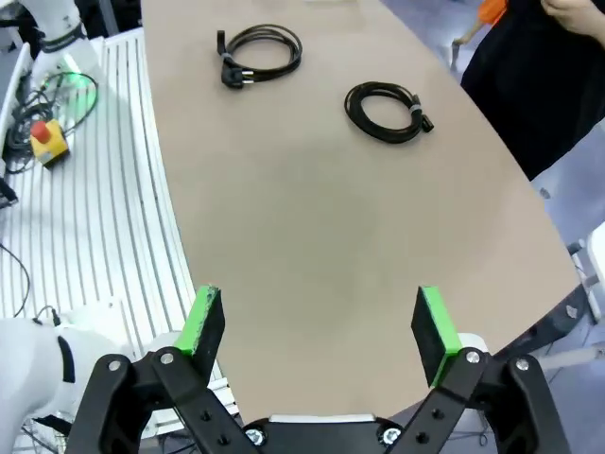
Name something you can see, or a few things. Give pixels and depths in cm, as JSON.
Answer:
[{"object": "yellow emergency-stop box", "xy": [47, 137], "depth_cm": 56.8}, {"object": "plug", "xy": [260, 52], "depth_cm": 59.5}]

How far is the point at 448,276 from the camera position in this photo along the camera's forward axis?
0.446 metres

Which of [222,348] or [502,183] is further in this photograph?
[502,183]

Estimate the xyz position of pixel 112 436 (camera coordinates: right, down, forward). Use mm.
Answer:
(-50, 53, 69)

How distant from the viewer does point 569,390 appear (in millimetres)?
1206

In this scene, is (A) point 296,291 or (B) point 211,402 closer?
(B) point 211,402

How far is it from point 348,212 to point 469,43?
2.734 meters

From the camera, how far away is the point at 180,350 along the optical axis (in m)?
0.097

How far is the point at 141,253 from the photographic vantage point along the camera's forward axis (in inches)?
22.24

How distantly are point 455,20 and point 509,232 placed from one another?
2918 mm

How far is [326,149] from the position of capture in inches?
20.10

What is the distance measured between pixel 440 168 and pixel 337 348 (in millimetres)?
329

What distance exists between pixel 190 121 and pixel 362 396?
0.472 meters

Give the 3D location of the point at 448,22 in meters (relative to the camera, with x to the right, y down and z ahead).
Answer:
(1.266, -1.866, 2.384)

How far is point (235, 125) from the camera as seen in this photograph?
51.4 cm

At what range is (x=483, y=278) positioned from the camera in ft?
1.477

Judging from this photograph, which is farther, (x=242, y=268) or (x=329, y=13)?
(x=329, y=13)

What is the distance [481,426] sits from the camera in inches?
43.69
